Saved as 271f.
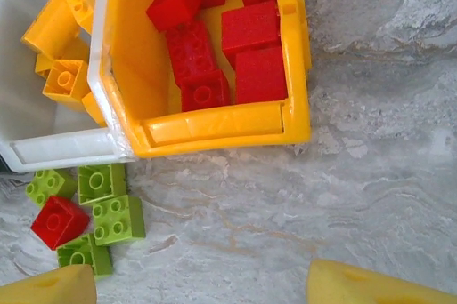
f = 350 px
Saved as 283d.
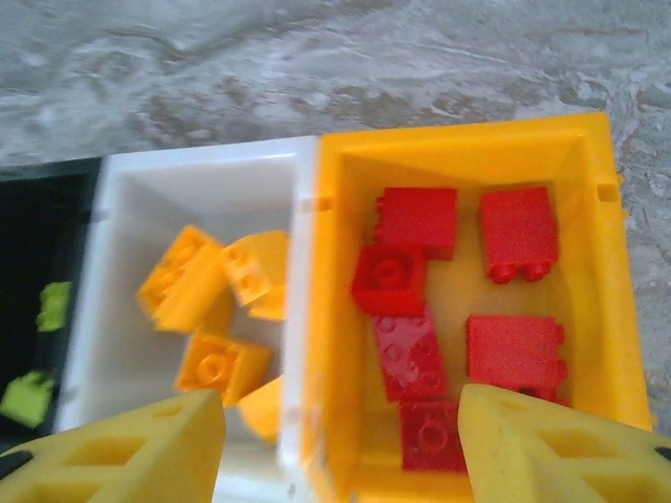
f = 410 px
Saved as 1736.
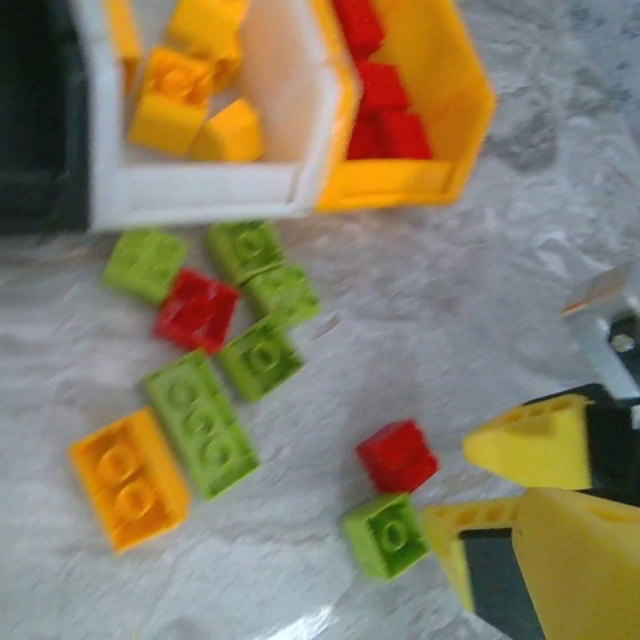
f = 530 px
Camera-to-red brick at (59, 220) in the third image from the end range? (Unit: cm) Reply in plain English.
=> Depth: 26.9 centimeters.
